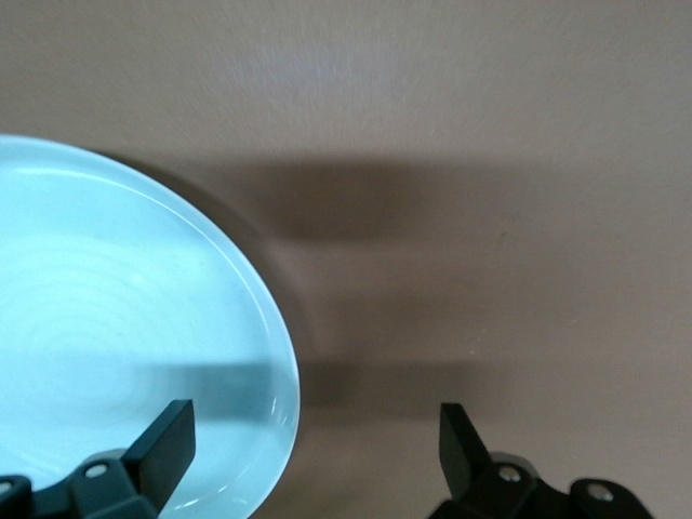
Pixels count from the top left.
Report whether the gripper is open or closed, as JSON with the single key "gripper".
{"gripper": "open"}
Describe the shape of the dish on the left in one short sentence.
The dish is round.
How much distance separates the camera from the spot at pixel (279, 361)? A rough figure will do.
169 millimetres.
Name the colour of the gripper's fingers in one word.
Black
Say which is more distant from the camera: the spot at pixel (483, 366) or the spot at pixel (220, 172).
The spot at pixel (483, 366).
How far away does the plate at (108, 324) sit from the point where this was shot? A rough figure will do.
165 millimetres.
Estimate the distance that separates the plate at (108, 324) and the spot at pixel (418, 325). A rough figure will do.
124 millimetres.
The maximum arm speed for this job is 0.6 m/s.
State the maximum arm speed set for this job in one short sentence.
The maximum arm speed is 0.6 m/s.
